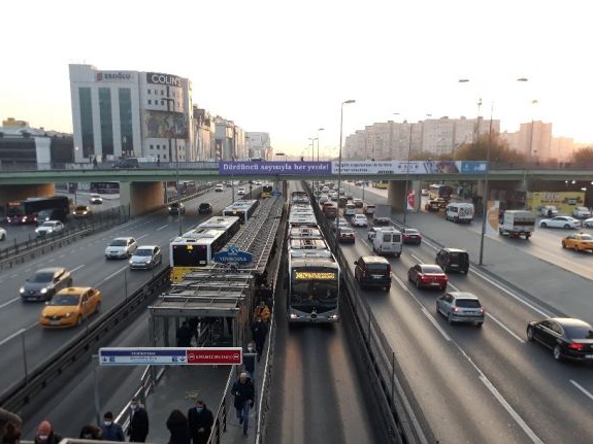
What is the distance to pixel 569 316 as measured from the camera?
19.6 m

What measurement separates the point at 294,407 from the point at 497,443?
5261 mm

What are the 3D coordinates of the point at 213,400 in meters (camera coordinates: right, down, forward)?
(-2.16, 4.69, 11.70)

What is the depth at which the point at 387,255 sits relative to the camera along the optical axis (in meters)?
33.8

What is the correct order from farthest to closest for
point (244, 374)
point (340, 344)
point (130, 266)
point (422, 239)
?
1. point (422, 239)
2. point (130, 266)
3. point (340, 344)
4. point (244, 374)

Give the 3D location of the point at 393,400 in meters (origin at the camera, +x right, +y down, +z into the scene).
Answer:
(2.43, 4.46, 10.97)

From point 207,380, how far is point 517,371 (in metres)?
10.1

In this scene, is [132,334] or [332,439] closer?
[332,439]

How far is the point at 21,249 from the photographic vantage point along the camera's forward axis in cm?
3536

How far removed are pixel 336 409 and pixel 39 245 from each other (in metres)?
34.2

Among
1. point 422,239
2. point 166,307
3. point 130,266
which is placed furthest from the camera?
point 422,239

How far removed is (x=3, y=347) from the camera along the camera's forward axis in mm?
17016

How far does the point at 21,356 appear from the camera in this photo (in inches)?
632

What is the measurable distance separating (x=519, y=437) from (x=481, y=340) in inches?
267

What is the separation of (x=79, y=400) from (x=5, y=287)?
1671 cm

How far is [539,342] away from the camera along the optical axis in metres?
16.5

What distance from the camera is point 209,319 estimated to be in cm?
1490

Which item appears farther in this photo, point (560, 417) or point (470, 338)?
point (470, 338)

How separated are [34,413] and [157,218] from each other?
48525 mm

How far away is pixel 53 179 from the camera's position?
58.1 meters

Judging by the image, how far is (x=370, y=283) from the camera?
2396 cm

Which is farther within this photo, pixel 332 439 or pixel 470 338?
pixel 470 338

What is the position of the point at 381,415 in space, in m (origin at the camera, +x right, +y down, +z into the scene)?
(2.29, 5.23, 11.86)
